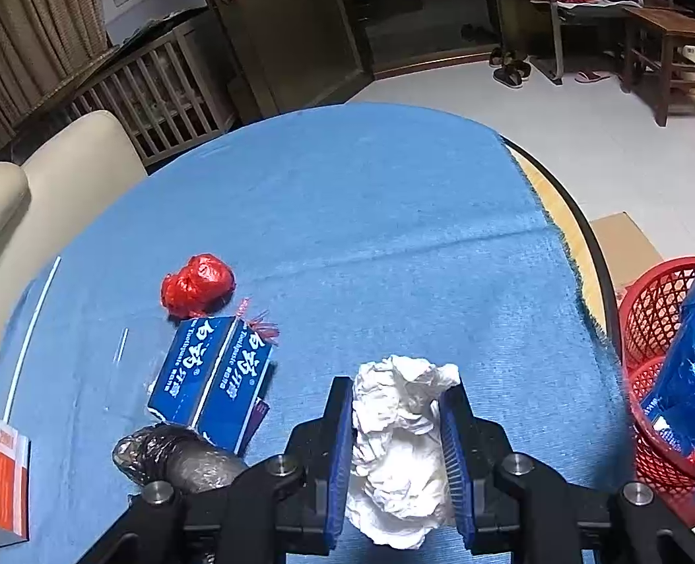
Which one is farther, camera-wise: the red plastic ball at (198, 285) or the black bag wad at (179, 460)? The red plastic ball.
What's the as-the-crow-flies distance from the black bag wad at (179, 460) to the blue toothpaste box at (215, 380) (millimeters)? Roughly 60 mm.
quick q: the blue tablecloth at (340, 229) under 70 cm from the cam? Yes.
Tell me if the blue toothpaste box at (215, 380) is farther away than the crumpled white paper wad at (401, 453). Yes.
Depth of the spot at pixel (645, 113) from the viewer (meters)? Roughly 1.405 m.
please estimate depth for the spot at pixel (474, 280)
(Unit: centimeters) Roughly 31.5 cm.
